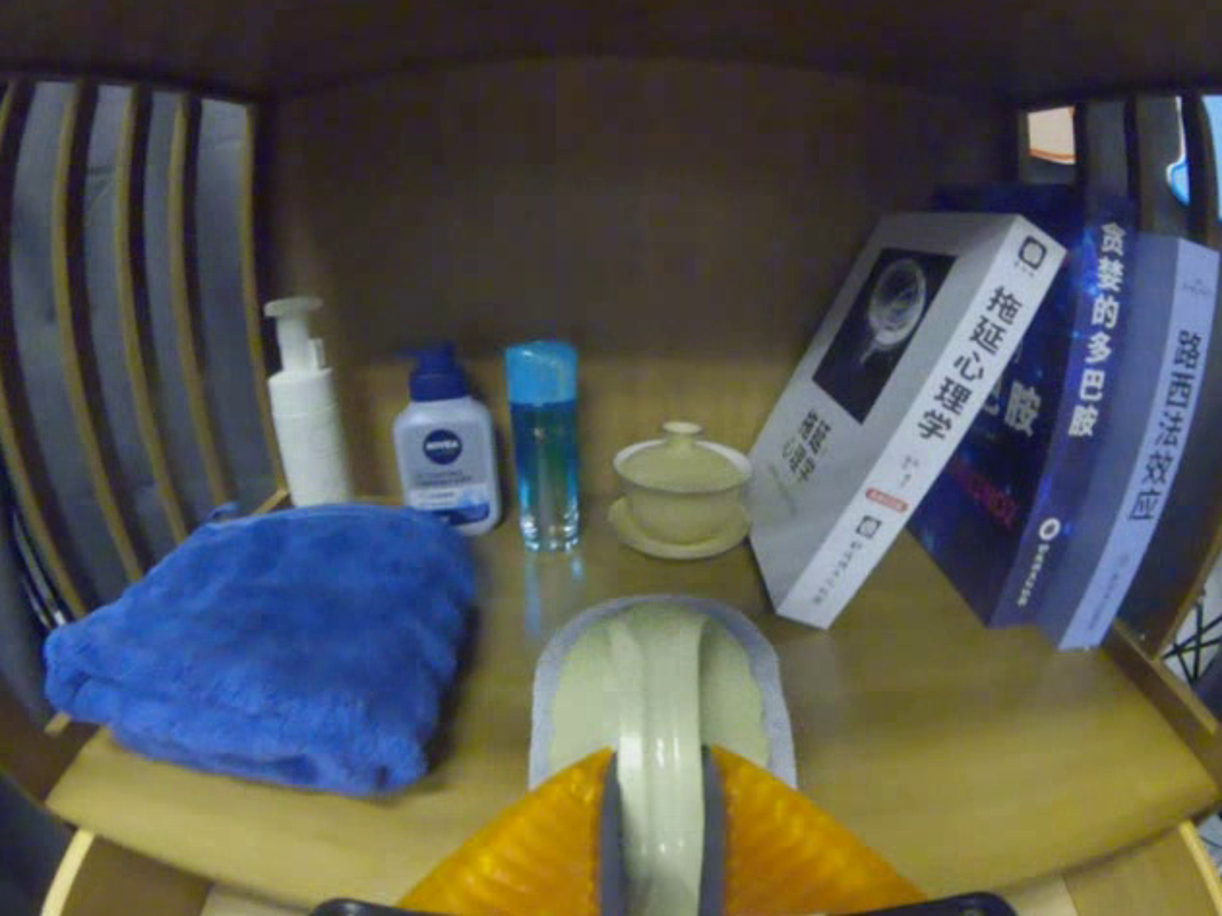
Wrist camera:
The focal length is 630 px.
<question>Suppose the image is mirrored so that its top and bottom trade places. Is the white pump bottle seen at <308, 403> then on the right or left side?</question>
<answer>left</answer>
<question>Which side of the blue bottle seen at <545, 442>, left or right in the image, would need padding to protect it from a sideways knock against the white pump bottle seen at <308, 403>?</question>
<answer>left</answer>
